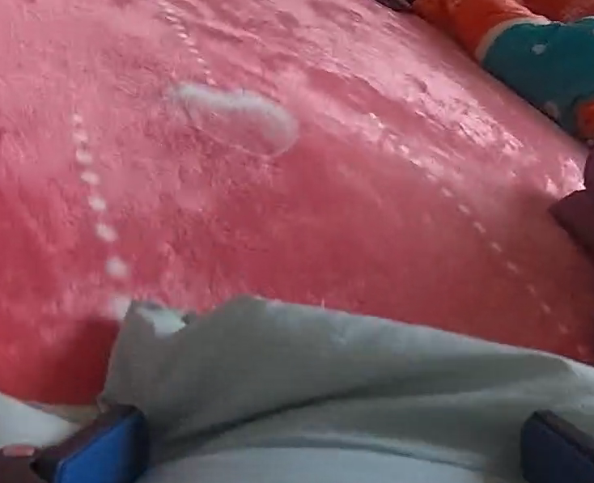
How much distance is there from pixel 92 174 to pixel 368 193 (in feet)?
0.485

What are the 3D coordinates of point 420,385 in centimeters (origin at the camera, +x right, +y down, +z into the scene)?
(2.9, 3.3, 13.7)

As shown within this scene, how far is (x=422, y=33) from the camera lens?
848mm

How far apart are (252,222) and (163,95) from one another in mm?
104

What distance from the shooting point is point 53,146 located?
222 millimetres

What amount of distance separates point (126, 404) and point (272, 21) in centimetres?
47.2

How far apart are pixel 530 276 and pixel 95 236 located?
23.8 cm

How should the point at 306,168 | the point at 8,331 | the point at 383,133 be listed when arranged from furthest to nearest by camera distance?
1. the point at 383,133
2. the point at 306,168
3. the point at 8,331

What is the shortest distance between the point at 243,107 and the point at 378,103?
0.545ft

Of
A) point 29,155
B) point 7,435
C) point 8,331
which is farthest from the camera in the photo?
point 29,155

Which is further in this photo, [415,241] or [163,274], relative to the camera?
[415,241]

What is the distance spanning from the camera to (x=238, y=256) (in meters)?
0.221

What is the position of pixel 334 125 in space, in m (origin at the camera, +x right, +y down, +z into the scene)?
(0.023, -0.073, 0.378)

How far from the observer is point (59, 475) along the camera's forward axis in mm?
92

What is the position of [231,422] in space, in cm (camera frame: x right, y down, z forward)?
(-1.5, 4.0, 13.1)

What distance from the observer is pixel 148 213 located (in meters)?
0.218

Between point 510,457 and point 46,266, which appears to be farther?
point 46,266

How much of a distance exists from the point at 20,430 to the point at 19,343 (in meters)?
0.037

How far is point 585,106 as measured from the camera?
0.793 metres

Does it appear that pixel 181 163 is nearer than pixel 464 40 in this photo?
Yes

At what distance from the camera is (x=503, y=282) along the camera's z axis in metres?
0.301

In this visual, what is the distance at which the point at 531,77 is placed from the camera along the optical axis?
836 mm

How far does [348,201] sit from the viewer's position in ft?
0.968
